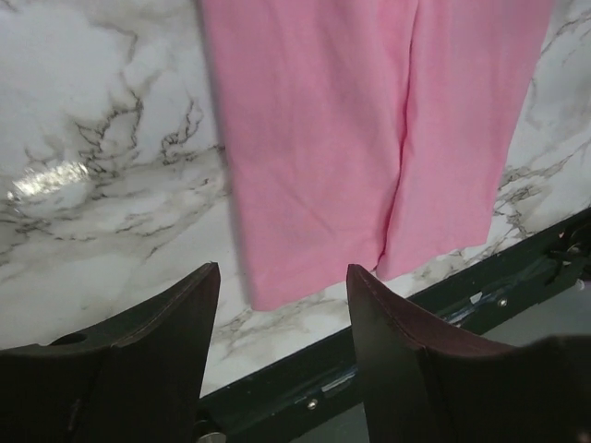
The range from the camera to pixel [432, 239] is 30 centimeters.
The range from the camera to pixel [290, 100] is 19 centimeters.
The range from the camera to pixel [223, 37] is 17 centimeters.
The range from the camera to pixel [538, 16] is 24 centimeters.
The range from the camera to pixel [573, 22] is 25 centimeters.
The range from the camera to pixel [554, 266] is 42 centimeters.
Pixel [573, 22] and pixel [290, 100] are 22 centimeters apart.
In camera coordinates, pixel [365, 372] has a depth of 11 centimeters.
